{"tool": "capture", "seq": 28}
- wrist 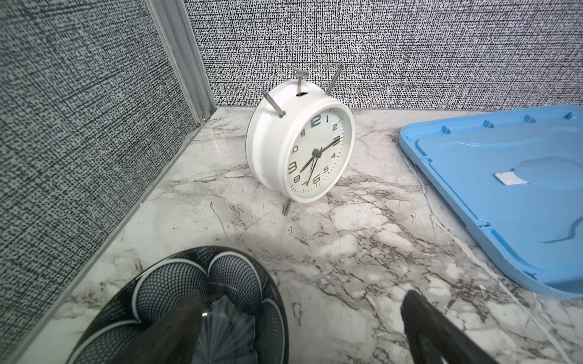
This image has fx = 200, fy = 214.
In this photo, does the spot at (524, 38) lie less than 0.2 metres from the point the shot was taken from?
Nope.
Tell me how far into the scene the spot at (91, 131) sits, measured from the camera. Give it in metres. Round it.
0.26 metres.
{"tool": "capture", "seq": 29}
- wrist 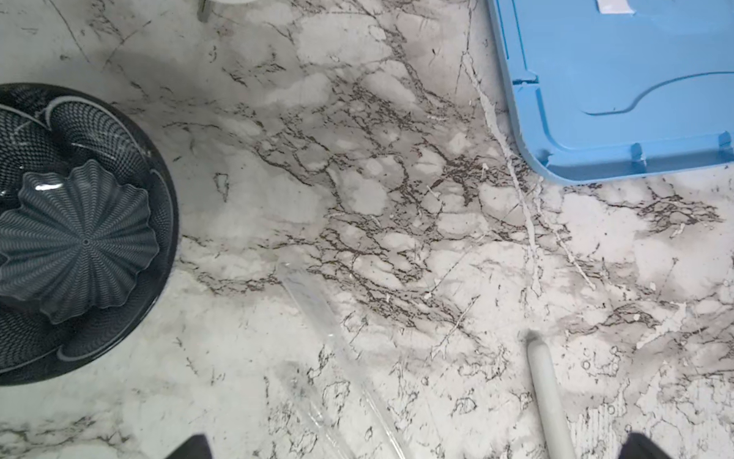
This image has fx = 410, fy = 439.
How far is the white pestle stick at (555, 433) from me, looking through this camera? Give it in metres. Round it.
0.23 metres.
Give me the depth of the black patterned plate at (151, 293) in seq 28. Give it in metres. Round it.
0.14 metres.
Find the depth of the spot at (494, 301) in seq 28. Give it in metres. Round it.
0.17 metres.
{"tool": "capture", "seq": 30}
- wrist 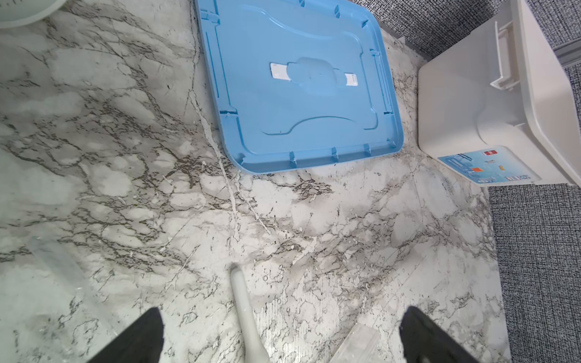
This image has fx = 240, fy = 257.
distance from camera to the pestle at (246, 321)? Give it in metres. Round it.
0.24 metres.
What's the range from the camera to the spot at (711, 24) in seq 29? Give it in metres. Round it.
0.28 metres.
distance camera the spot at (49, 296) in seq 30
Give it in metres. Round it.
0.17 metres.
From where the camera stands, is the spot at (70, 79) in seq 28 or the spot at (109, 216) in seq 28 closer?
The spot at (70, 79) in seq 28.
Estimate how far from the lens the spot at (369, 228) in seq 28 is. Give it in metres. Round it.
0.22 metres.
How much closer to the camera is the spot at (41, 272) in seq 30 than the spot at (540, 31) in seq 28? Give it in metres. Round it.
0.16 metres.
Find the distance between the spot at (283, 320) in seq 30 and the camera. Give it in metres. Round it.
0.27 metres.
